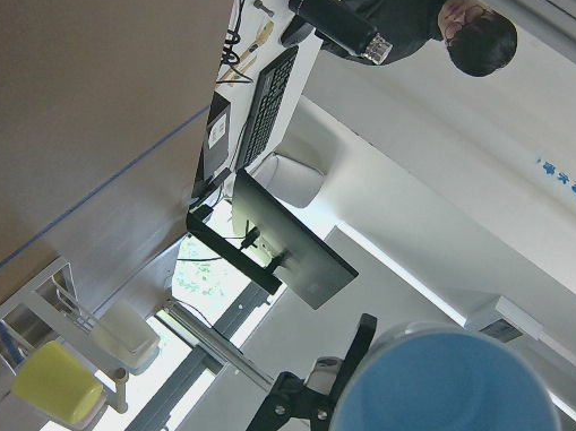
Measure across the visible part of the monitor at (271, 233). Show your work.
True size: about 31.5 cm
Opposite edges: (232, 198), (336, 292)
Size in the image = sqrt((336 - 232)^2 + (292 - 198)^2) = 140 px
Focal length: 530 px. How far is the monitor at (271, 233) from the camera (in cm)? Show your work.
Distance = focal length * true size / size in the image = 530 * 31.5 / 140 = 119.2 cm
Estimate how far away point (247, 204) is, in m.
1.148
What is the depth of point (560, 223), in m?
2.370
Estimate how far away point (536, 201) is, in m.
2.401
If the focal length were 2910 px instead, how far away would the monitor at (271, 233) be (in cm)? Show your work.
Distance = focal length * true size / size in the image = 2910 * 31.5 / 140 = 654.8 cm
